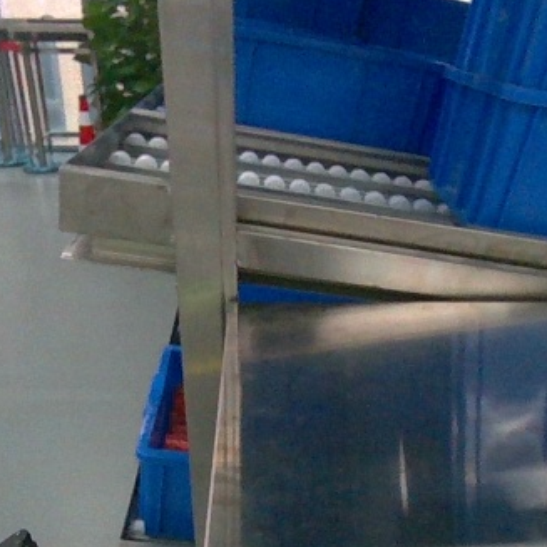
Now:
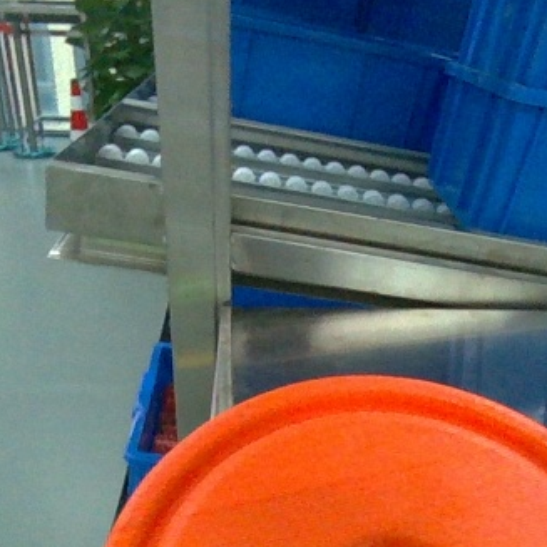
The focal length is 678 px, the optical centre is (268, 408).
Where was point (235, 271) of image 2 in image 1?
[241, 268]
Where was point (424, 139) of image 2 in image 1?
[424, 143]
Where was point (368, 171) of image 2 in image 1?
[370, 174]
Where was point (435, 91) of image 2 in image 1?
[434, 96]
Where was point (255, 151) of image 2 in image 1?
[259, 156]
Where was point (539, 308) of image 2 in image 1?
[538, 300]
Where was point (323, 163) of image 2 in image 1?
[326, 167]
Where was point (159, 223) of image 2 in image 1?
[168, 223]
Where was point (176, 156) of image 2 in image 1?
[183, 160]
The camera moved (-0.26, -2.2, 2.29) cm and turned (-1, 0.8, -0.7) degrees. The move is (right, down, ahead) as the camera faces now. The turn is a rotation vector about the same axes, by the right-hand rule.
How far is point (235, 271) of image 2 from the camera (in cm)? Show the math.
Same point in image 1: (241, 268)
Lens distortion: small
Without the rotation = (241, 268) rotated by (1, -0.8, 0.7) degrees = (233, 255)
Parallax in y = 255 − 271 = -16 px
Pixels from centre = 255 − 408 = -153 px
Depth = (focal length × move down − pixels from centre × move ahead) / parallax = (678 × (-2.2) − (-153) × 2.29) / (-16) = (-1491.6 − (-350.37)) / (-16) = -1141.23 / (-16) = 71.3 cm
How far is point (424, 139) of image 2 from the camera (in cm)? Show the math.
Same point in image 1: (424, 143)
Lens distortion: small
Without the rotation = (424, 143) rotated by (1, -0.8, 0.7) degrees = (418, 132)
Parallax in y = 132 − 139 = -7 px, too small to triangulate
Depth by eye ≈ 118.3 cm
